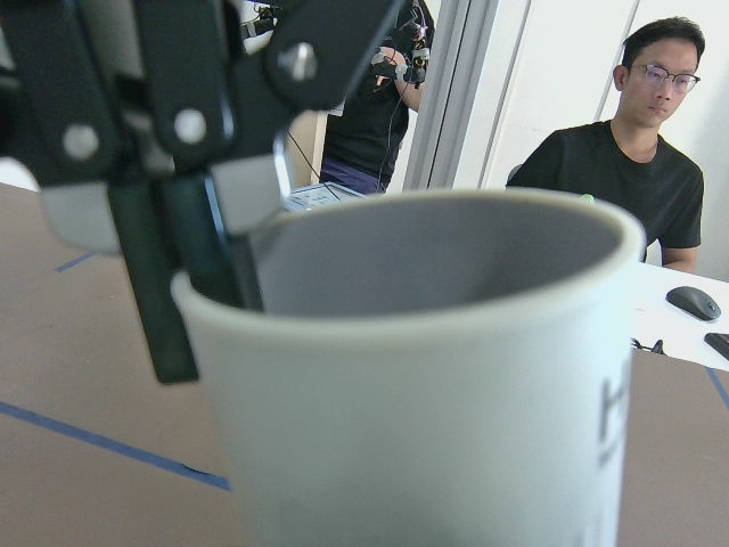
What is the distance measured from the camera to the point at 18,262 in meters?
0.629

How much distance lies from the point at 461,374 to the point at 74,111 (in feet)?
0.284

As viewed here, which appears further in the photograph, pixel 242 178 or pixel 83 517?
pixel 83 517

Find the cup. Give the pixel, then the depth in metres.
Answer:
(434,399), 0.078 metres

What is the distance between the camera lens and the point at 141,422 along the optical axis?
434 mm

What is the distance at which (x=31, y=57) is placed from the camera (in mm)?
97

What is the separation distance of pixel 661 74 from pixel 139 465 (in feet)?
4.672

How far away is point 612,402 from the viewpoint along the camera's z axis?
0.094 metres

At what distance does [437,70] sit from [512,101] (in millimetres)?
1950

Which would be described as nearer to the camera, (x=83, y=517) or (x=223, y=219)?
(x=223, y=219)

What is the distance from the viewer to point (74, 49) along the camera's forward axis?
97 millimetres

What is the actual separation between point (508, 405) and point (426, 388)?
14 millimetres

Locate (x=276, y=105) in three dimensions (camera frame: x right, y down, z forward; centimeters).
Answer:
(-1.8, -3.3, 10.4)

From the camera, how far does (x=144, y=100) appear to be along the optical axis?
4.16 inches

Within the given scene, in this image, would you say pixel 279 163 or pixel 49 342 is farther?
pixel 49 342

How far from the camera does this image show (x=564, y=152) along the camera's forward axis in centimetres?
145.6

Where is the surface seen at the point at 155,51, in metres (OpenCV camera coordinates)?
(-0.039, -0.041, 0.097)

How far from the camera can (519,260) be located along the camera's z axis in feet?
0.435
